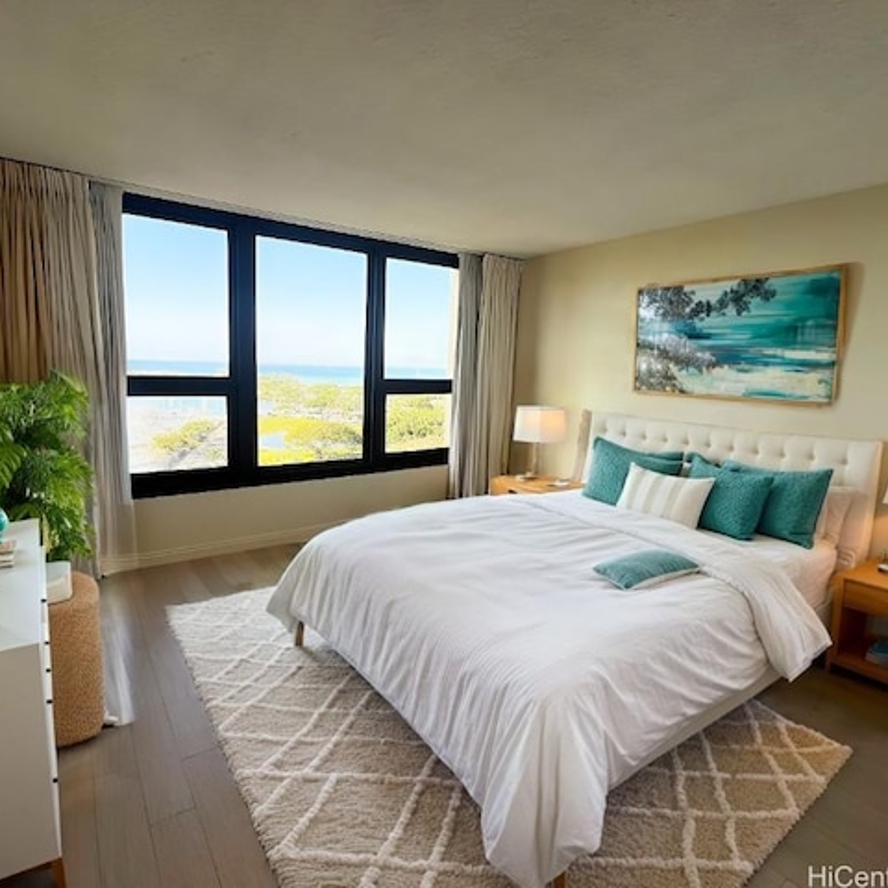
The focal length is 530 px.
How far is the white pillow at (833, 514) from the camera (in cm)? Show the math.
Edge pixels: (841, 486), (818, 542)
True span ~ 32.6 cm
Span in the image = sqrt((841 - 818)**2 + (542 - 486)**2) = 61 px
Depth = focal length * true span / span in the image = 530 * 32.6 / 61 = 283.2 cm
